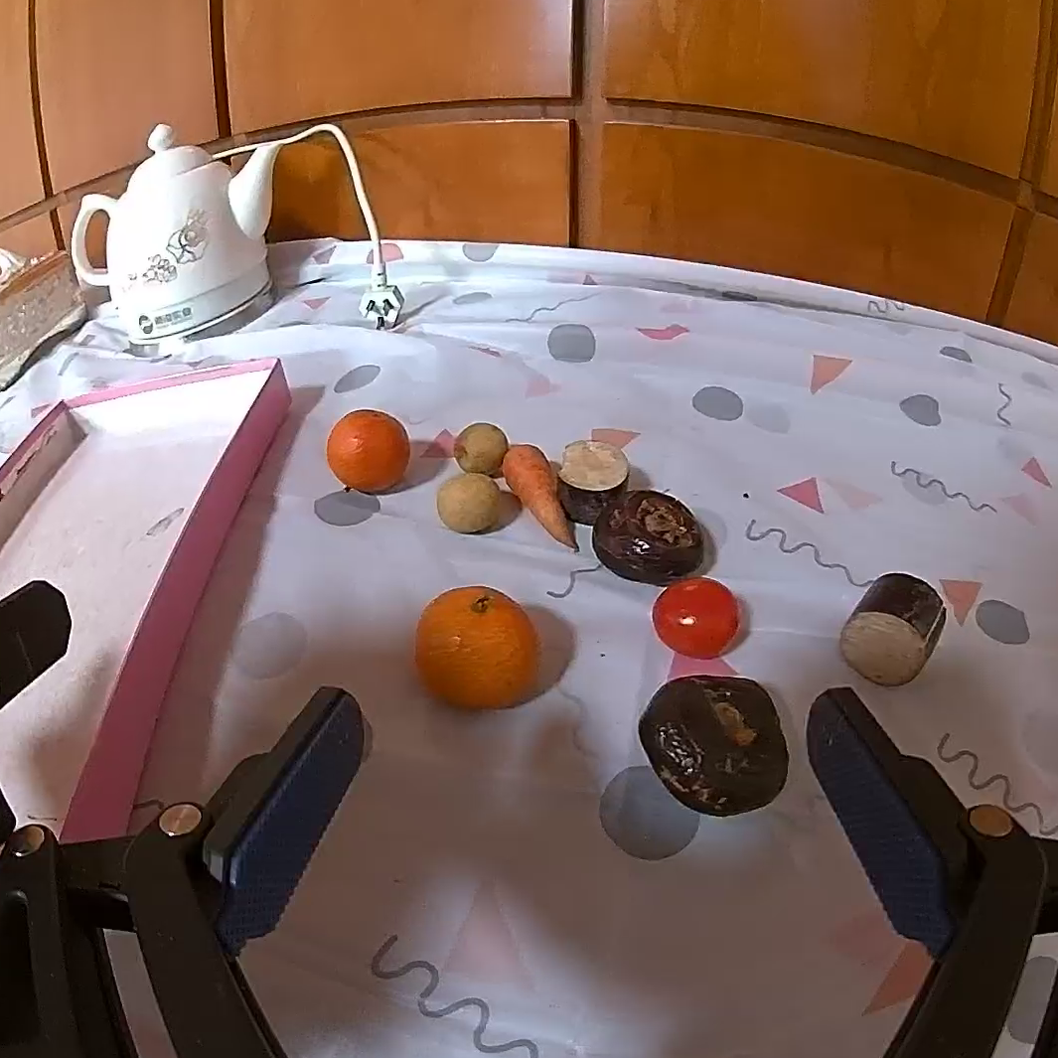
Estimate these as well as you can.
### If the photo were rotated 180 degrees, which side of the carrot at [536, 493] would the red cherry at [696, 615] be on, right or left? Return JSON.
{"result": "left"}

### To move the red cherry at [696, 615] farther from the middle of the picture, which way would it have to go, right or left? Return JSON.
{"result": "right"}

